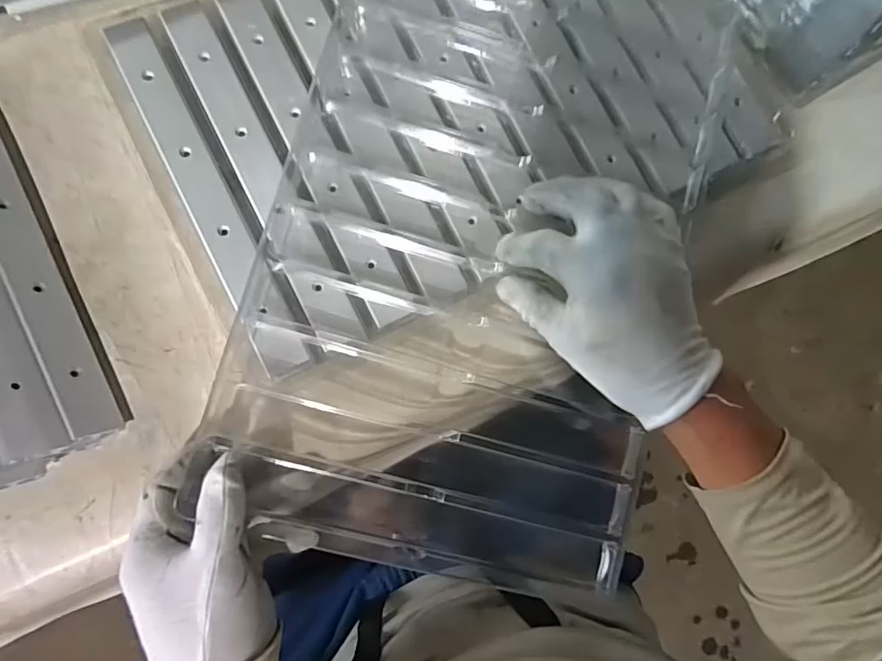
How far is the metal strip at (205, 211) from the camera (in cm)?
32.6
